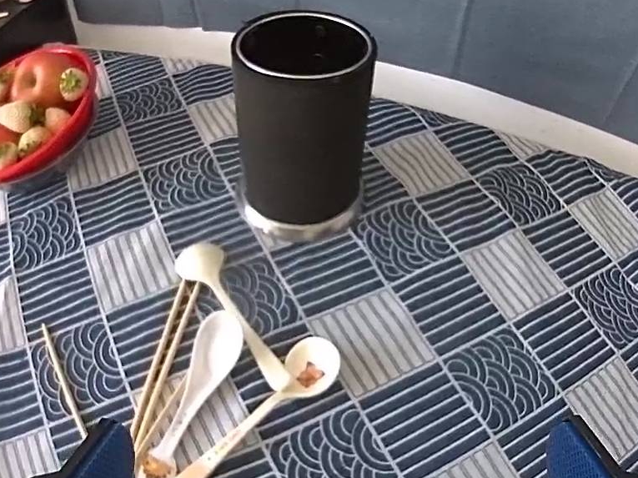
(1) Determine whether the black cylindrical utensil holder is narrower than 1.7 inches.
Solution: No.
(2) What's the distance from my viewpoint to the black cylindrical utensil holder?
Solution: Around 13.4 inches.
